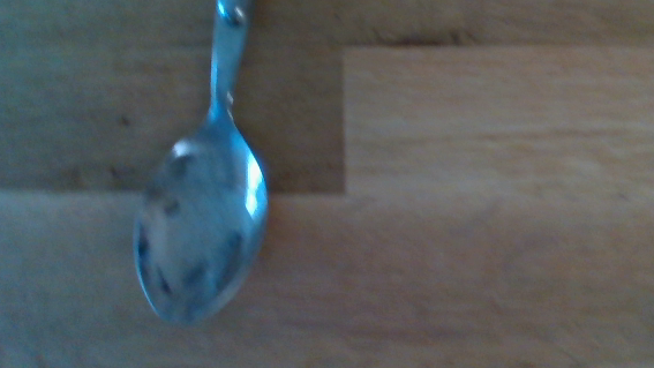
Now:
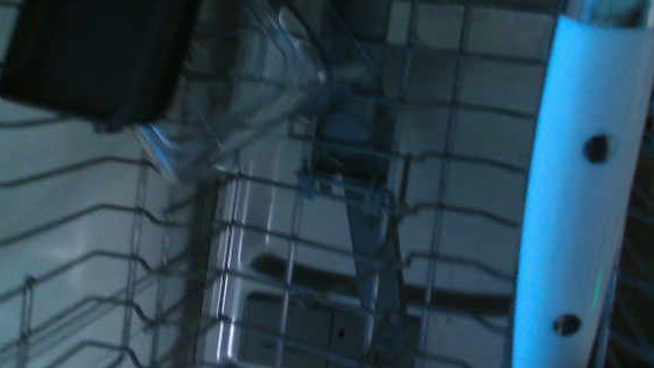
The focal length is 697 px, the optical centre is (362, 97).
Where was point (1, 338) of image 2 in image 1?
out of view
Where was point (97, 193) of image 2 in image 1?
out of view
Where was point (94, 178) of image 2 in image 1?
out of view
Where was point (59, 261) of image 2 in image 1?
out of view
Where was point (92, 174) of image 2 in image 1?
out of view
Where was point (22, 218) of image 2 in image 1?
out of view
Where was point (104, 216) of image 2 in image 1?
out of view
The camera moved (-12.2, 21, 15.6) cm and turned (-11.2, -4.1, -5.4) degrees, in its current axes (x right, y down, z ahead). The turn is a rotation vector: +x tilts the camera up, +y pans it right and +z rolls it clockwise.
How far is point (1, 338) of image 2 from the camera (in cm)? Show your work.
Match in image 1: out of view, so can't triangulate
Depth by eye ≈ 42.7 cm
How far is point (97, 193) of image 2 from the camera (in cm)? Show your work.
Match in image 1: out of view, so can't triangulate
Depth by eye ≈ 48.6 cm
